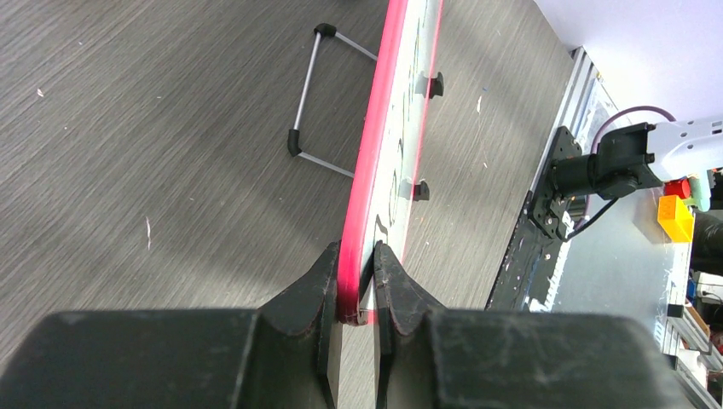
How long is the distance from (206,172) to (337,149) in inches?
5.30

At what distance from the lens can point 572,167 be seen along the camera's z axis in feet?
1.85

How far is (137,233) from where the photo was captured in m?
0.28

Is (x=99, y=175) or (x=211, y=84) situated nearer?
(x=99, y=175)

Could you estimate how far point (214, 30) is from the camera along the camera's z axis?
1.102 feet

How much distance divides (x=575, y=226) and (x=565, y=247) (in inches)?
2.01

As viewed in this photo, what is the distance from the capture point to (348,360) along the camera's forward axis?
0.37 metres

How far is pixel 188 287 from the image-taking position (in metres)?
0.30

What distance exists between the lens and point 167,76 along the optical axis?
0.31 metres

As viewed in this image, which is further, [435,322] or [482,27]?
[482,27]

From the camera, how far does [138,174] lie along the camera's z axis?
0.29m

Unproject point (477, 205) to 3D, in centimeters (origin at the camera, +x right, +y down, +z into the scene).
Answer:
(15.9, -0.2, 50.1)

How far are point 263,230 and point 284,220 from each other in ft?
0.08

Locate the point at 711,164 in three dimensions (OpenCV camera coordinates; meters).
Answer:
(0.409, -0.050, 0.426)

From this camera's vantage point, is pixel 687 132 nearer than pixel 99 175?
No

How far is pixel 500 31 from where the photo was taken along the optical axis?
580mm

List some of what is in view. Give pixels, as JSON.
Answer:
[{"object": "wire stand", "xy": [307, 82]}]

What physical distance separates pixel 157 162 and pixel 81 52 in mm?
97
